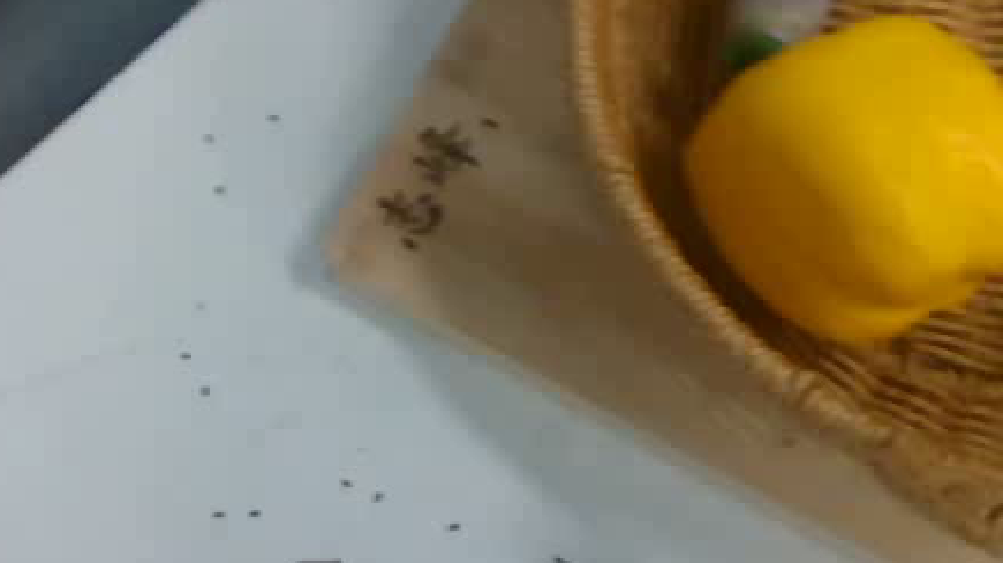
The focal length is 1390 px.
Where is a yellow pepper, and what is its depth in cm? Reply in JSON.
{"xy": [868, 178], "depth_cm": 35.1}
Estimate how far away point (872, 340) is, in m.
0.381
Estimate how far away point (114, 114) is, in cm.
43.8
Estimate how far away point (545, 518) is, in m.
0.397
